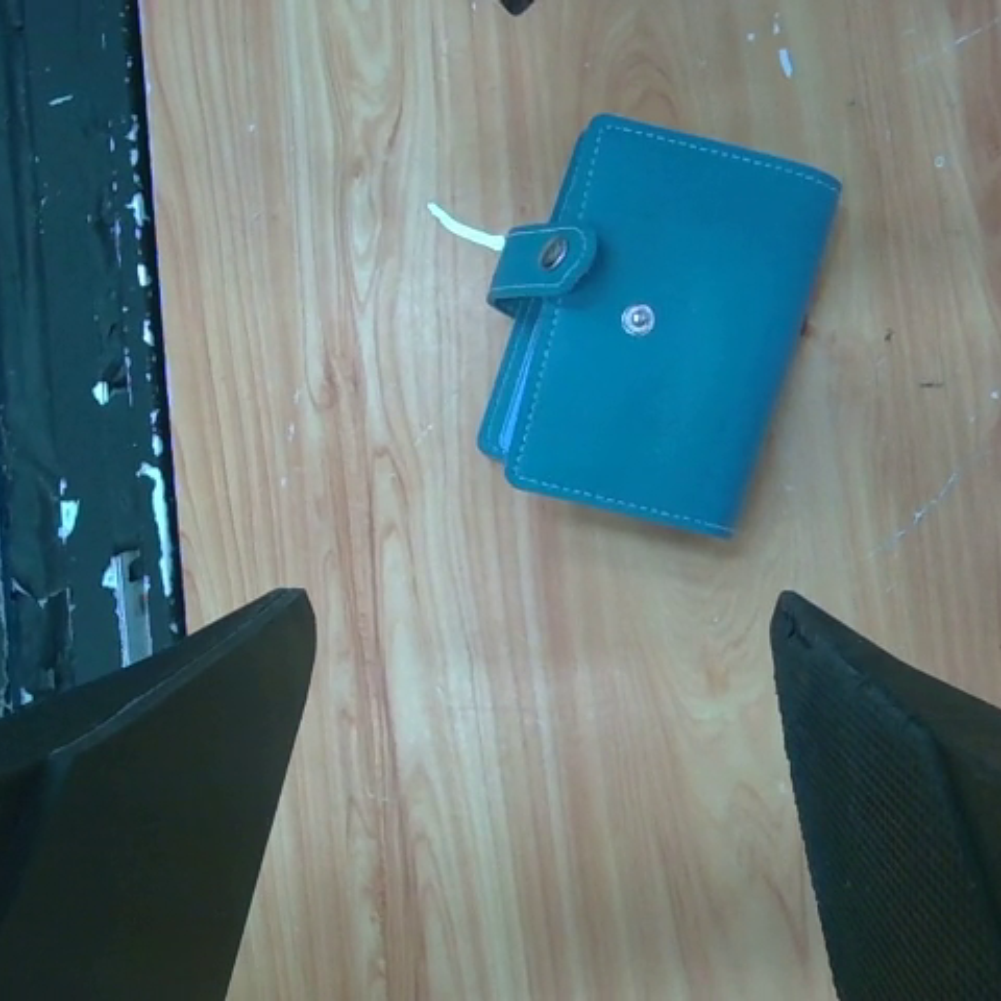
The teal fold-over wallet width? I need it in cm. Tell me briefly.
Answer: It measures about 8.5 centimeters.
